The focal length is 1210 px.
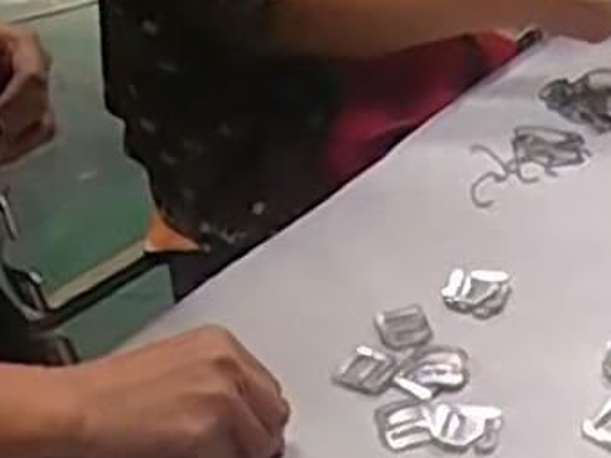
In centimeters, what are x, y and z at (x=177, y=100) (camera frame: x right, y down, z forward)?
(-11.6, -11.9, 115.5)

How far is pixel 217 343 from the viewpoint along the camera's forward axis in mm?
603

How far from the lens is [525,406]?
0.659m

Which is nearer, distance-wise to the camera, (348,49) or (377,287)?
(377,287)

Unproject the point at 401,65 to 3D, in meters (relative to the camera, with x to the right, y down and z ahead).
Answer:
(0.083, -0.140, 1.045)

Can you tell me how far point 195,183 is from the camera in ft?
4.023

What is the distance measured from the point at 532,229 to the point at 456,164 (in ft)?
0.354

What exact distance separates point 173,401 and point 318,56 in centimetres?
51.0

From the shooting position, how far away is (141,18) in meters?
1.169

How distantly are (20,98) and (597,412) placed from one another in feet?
1.244

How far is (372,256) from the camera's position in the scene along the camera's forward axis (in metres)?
0.806

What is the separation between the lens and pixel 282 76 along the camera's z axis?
1.069 metres

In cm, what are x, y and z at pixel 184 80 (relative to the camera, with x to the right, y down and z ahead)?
(-10.7, -13.4, 113.1)

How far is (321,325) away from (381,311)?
0.038m

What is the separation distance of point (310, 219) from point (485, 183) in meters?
0.130

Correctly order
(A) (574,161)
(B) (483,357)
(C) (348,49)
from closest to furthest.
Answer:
(B) (483,357), (A) (574,161), (C) (348,49)

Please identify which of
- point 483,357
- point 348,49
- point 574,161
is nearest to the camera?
point 483,357

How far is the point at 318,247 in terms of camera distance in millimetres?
839

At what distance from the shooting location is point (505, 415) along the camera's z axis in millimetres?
656

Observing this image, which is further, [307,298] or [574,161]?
[574,161]

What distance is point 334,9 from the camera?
1008 millimetres

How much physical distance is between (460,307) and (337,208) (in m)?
0.170

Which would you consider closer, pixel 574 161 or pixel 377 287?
pixel 377 287
